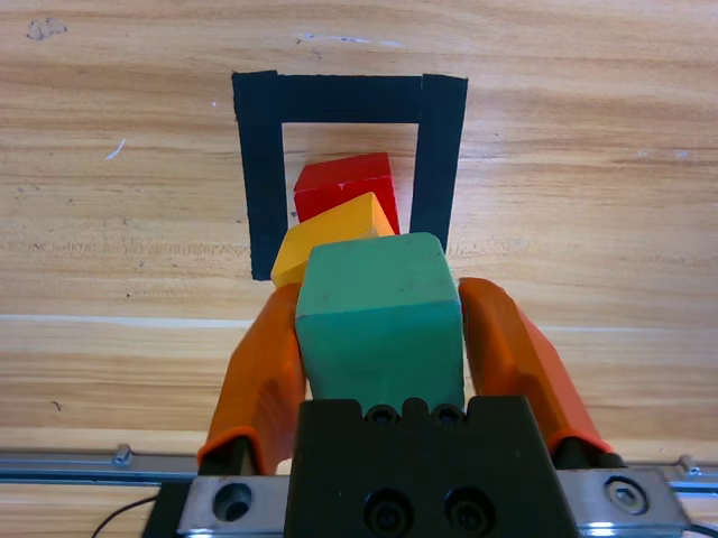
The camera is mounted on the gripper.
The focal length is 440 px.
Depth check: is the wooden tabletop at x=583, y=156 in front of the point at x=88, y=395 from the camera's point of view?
yes
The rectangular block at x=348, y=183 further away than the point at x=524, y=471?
yes
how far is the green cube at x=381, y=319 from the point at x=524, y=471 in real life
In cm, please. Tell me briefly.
Close to 5.1 cm.
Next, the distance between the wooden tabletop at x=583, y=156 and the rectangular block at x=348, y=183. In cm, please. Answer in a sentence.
I'd say 11.7 cm.
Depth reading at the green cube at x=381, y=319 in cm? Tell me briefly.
11.0 cm from the camera.
